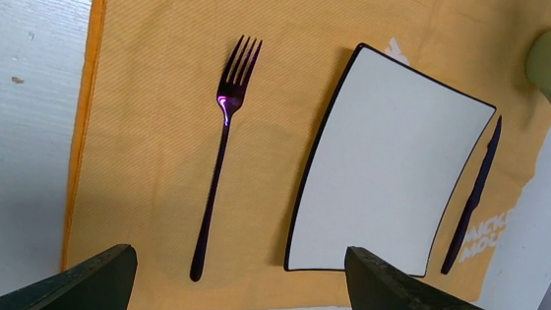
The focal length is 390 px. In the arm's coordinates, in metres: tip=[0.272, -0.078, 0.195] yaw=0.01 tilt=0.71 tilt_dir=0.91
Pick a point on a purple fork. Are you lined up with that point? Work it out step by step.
Purple fork: at (234, 80)
Going straight down, the gripper lands at: (138, 163)
Gap right in the image ≈ 0.080 m
Gap up in the image ≈ 0.060 m
Image right, in the arm's axes = (cos(yaw), sin(yaw)) = (cos(0.01), sin(0.01)) = (1.000, 0.010)
Image up, in the arm's axes = (-sin(yaw), cos(yaw)) = (-0.010, 1.000)
Move = gap right × image right + gap up × image up = 0.080 × (1.000, 0.010) + 0.060 × (-0.010, 1.000) = (0.079, 0.061) m
Target = tip + move = (0.272, -0.078) + (0.079, 0.061) = (0.351, -0.017) m
Length of the move = √(0.079² + 0.061²) = 0.100 m
Lined up (within 0.02 m)? 0.100 ≥ 0.02, so no
